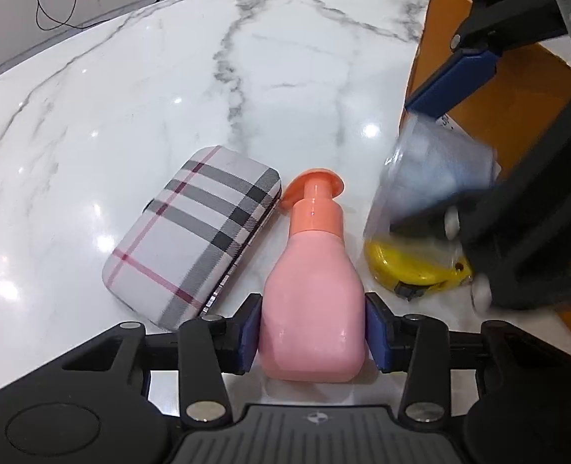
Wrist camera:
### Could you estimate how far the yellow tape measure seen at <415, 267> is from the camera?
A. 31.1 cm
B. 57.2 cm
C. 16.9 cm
C.

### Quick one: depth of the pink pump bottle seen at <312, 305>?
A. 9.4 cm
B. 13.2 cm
B.

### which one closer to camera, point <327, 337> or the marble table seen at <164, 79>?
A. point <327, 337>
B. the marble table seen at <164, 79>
A.

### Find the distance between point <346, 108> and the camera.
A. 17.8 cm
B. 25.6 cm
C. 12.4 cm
B.

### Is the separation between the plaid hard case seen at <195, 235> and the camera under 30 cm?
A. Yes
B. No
A.

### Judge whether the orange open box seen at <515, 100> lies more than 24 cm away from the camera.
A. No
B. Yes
A.

